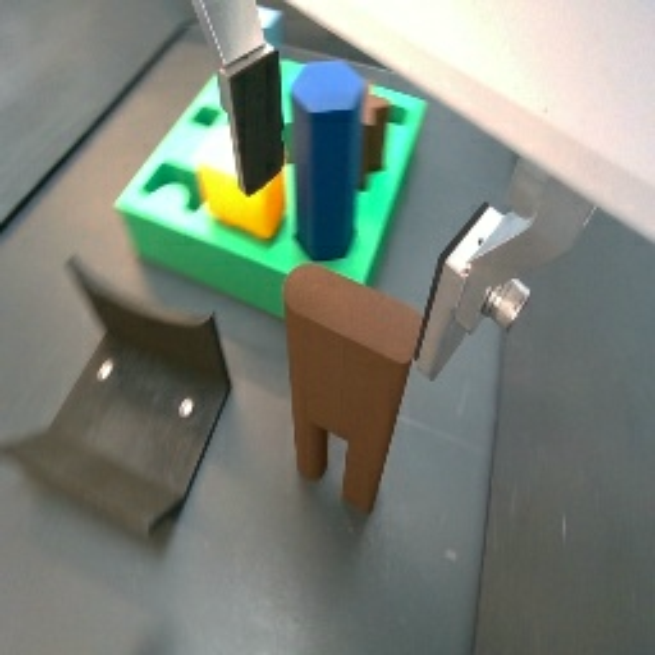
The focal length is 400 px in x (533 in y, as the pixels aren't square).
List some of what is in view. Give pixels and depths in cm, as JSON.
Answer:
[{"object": "block", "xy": [349, 385], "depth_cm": 19.2}, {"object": "bench", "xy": [541, 538], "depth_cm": 24.3}]

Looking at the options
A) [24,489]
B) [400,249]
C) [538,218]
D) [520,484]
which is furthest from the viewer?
[400,249]

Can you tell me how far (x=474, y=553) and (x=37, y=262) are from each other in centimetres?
43.6

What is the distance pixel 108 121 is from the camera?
0.495m

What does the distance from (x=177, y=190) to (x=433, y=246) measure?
0.250 m

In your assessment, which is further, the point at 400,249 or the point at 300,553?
the point at 400,249

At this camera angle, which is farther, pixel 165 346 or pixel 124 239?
pixel 124 239

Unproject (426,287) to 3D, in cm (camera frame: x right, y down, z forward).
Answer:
(10.1, -2.8, 37.9)

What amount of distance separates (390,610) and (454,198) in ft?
1.043

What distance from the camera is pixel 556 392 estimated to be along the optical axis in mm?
282

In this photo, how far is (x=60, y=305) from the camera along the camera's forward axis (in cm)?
36.7

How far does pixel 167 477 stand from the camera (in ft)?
0.950

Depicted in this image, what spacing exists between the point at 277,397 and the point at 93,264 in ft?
0.713

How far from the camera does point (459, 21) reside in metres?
0.073

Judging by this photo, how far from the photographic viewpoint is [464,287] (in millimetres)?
112

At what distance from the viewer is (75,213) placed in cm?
42.1

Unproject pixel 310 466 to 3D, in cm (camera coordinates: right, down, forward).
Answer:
(-0.6, 7.4, 28.3)

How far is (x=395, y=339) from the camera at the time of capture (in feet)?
0.556
